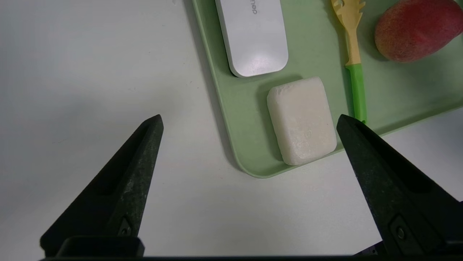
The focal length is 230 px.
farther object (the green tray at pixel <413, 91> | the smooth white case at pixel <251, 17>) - the green tray
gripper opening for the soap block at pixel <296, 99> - 0.063 metres
